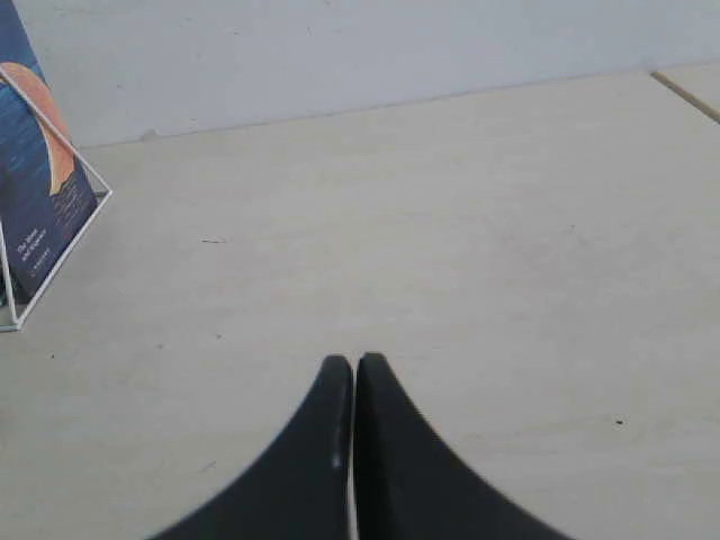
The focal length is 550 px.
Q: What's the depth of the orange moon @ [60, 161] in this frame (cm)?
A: 48.0 cm
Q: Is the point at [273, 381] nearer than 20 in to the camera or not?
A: Yes
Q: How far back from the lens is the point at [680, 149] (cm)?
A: 49.6 cm
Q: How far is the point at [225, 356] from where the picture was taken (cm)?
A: 36.2 cm
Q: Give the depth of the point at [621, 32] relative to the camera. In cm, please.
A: 62.1 cm
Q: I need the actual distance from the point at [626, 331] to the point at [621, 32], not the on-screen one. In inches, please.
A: 16.7 in
